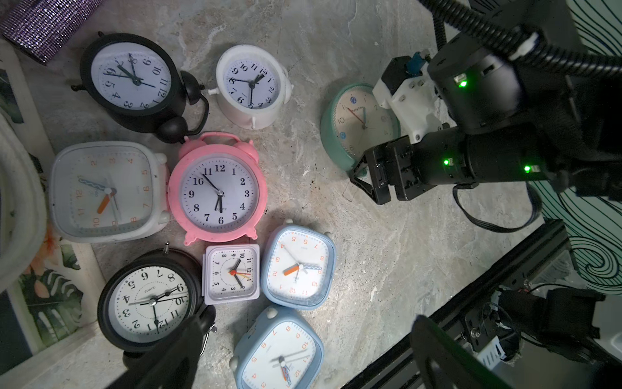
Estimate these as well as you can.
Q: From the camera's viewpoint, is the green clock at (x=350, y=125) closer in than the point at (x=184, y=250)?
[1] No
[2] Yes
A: [1] No
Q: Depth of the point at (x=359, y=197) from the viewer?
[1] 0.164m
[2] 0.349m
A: [2] 0.349m
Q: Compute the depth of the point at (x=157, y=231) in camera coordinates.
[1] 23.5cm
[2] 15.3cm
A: [1] 23.5cm
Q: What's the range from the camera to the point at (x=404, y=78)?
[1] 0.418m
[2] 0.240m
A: [2] 0.240m
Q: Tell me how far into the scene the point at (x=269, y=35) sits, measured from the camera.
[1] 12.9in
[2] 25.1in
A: [1] 12.9in
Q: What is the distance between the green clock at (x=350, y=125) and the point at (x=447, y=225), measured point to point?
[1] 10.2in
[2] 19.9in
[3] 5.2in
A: [1] 10.2in
